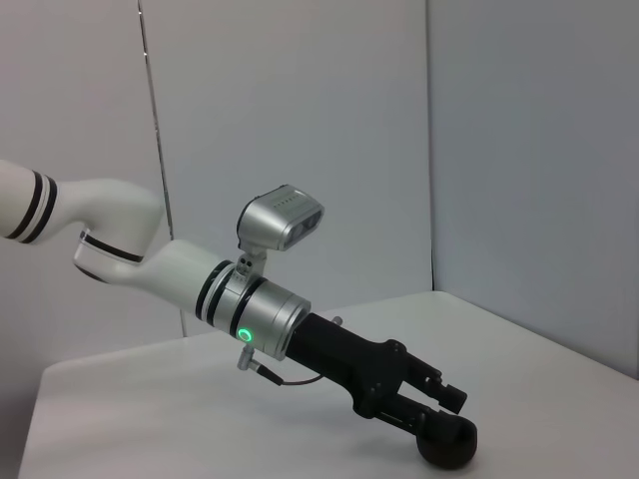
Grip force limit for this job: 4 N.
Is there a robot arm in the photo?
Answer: Yes, there is.
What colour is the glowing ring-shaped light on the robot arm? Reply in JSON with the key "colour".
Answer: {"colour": "green"}
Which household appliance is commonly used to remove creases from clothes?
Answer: An iron
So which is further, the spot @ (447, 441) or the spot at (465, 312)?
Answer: spot at (465, 312)
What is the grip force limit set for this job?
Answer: 4 N
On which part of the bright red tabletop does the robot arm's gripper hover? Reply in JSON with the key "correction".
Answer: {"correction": "The tabletop is white, not bright red."}
